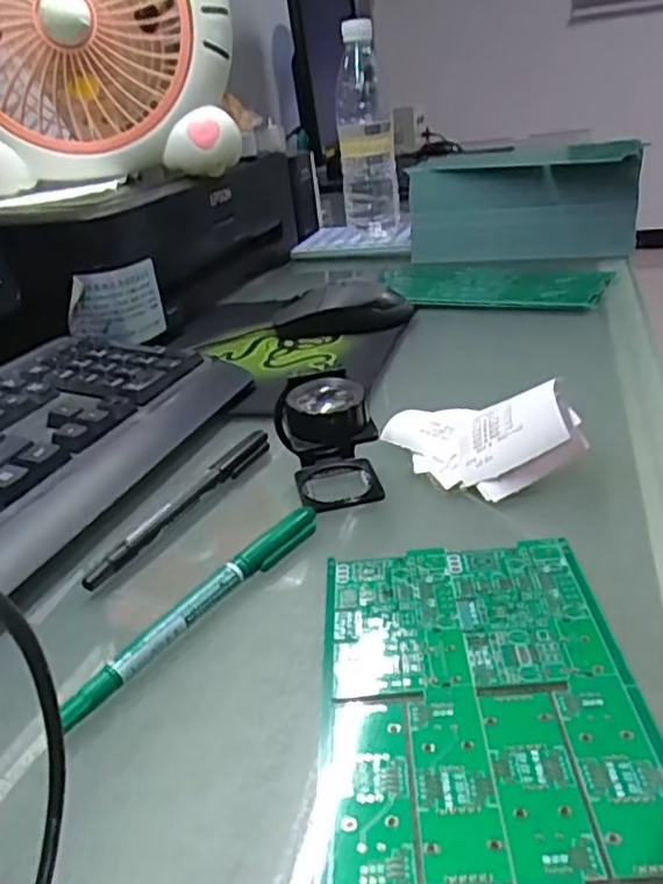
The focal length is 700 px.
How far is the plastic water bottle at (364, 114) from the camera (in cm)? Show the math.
Edge pixels: (354, 17), (375, 237)
Real size across the view: about 25.1 cm
Size in pixels = sqrt((375 - 354)^2 + (237 - 17)^2) = 221 px
Distance = focal length * real size / size in pixels = 700 * 25.1 / 221 = 79.5 cm
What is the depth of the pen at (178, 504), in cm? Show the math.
Edge pixels: (83, 588), (266, 435)
Real size across the view: about 12.0 cm
Size in pixels = sqrt((266 - 83)^2 + (588 - 435)^2) = 239 px
Distance = focal length * real size / size in pixels = 700 * 12.0 / 239 = 35.1 cm
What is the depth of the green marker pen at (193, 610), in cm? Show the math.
Edge pixels: (60, 717), (313, 513)
Real size across the view: about 13.0 cm
Size in pixels = sqrt((313 - 60)^2 + (717 - 513)^2) = 325 px
Distance = focal length * real size / size in pixels = 700 * 13.0 / 325 = 28.0 cm
